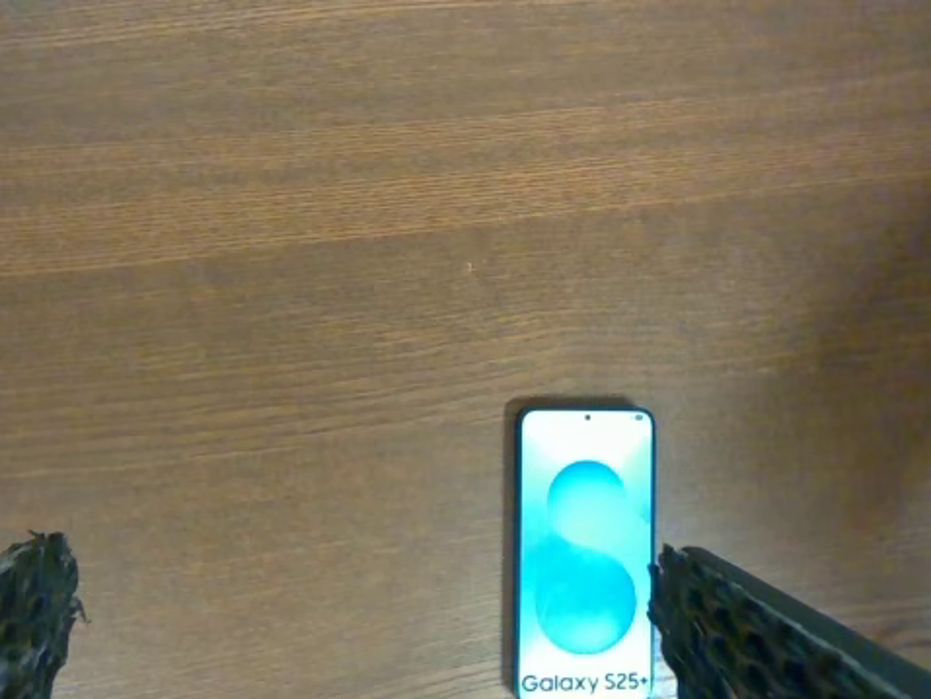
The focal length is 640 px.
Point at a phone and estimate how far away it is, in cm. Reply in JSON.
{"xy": [583, 633], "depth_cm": 33.7}
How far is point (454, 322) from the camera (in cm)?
34.5
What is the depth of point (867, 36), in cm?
37.8
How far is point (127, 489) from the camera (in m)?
0.33
